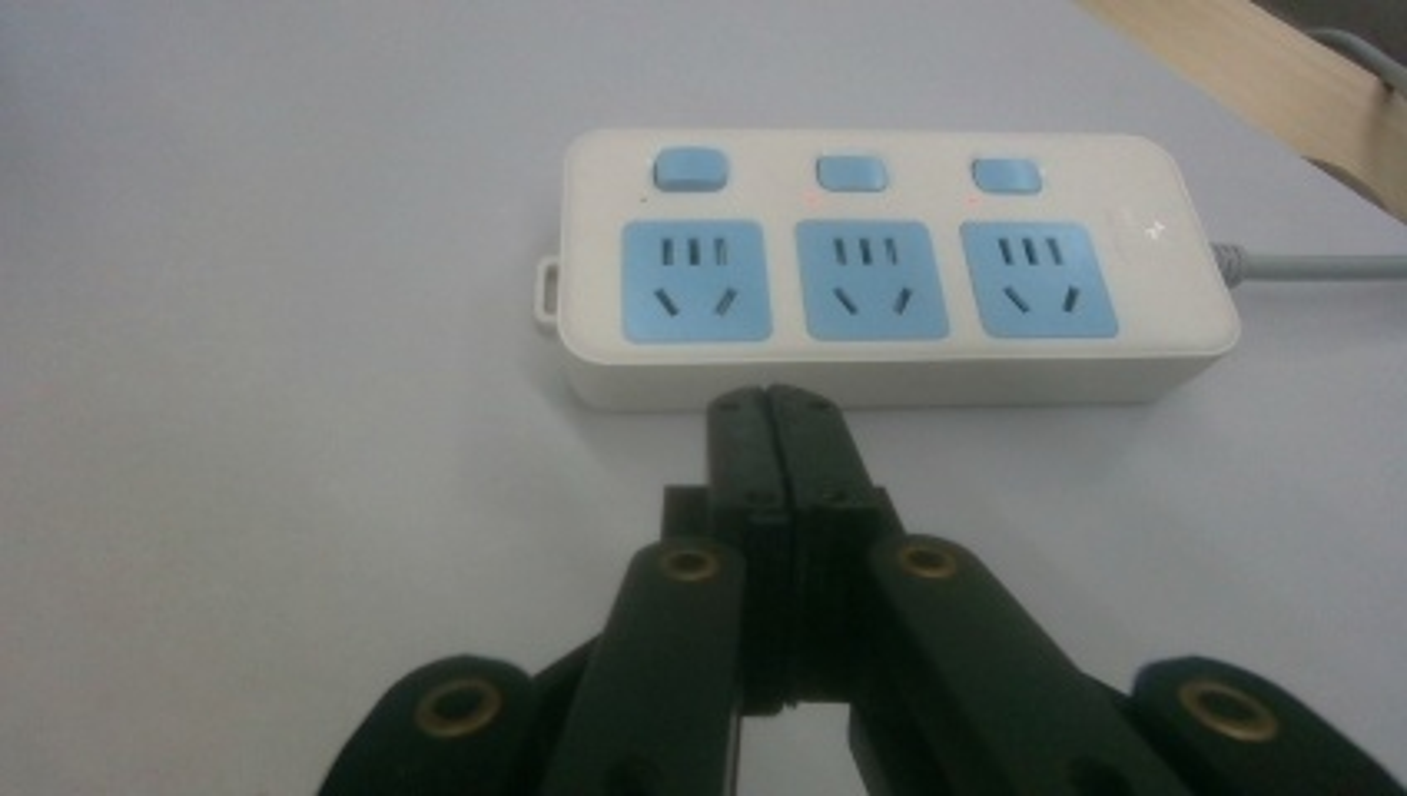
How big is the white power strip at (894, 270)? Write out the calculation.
Real size ≈ 17.7 cm
Edge pixels: (542, 270), (1216, 270)
Size in pixels = 1216 − 542 = 674 px
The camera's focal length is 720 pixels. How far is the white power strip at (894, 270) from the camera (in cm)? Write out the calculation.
Distance = focal length × real size / size in pixels = 720 × 17.7 / 674 = 18.9 cm
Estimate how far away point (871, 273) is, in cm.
17.6
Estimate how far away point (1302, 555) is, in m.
0.18
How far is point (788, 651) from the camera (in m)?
0.08
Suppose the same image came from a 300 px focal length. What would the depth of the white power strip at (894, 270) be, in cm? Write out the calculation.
Distance = focal length × real size / size in pixels = 300 × 17.7 / 674 = 7.9 cm
